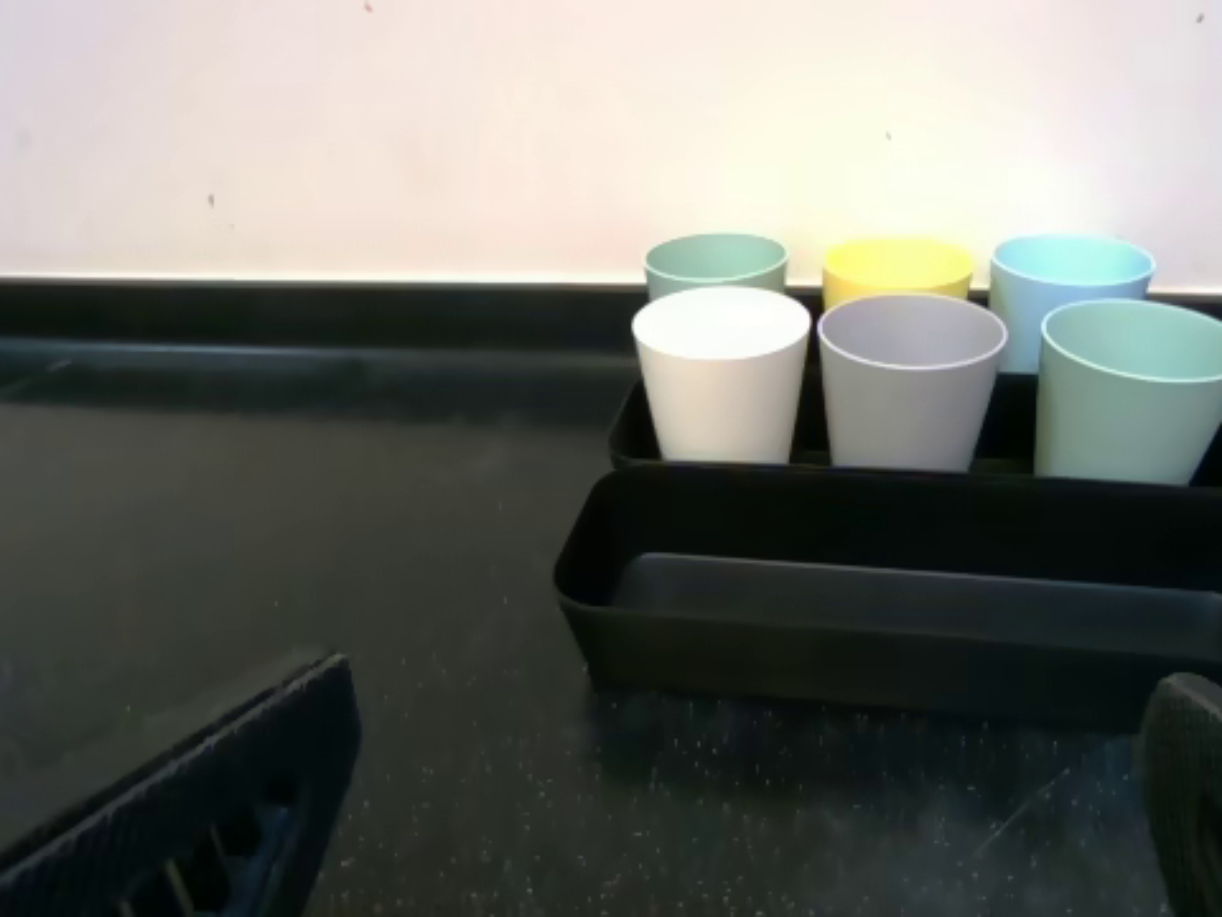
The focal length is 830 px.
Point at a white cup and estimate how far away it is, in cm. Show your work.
Position in the image: (719, 334)
Opposite edges: (643, 371), (801, 376)
Apparent size = √((801 − 643)² + (376 − 371)²) = 158 px
True size ≈ 6.6 cm
Distance = focal length × true size / apparent size = 830 × 6.6 / 158 = 34.7 cm
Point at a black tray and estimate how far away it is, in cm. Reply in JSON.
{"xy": [953, 594], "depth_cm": 33.3}
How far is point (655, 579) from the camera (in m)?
0.349
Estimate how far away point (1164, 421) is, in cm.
31.4
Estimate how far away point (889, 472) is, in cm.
32.8
